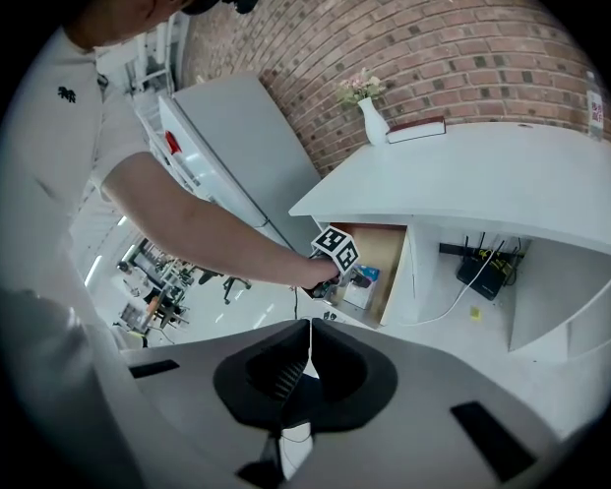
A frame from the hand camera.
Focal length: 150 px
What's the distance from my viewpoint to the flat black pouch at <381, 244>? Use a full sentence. I can't tell, because I don't see any flat black pouch.
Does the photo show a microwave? No.
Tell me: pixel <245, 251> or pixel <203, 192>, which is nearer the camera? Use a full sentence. Of pixel <245, 251> and pixel <203, 192>, the lower depth value goes to pixel <245, 251>.
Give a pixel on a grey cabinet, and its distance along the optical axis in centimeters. <237, 151>, 66.6 centimetres
